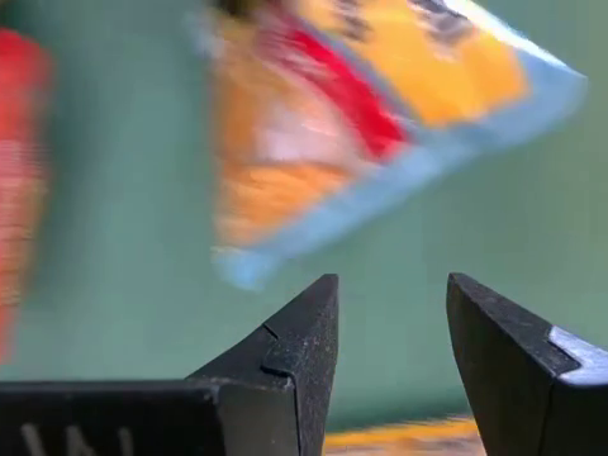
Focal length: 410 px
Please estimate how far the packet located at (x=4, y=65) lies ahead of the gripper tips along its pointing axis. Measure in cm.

9 centimeters

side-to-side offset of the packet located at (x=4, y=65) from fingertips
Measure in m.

0.16 meters left

